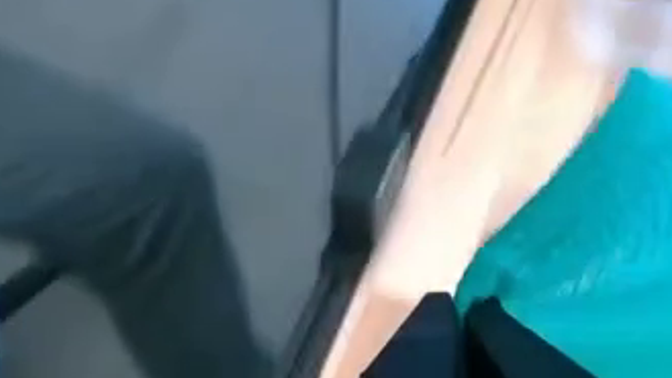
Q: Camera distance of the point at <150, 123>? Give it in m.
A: Around 0.602 metres.
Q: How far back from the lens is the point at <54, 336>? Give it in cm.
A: I'd estimate 107.3 centimetres.
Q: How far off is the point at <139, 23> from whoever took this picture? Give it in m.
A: 1.496 metres, roughly.
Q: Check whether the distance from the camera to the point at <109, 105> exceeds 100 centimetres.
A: No
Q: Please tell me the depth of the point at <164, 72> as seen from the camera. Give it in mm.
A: 1420 millimetres, roughly.
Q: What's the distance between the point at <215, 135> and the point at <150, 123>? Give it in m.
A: Roughly 0.734 metres.
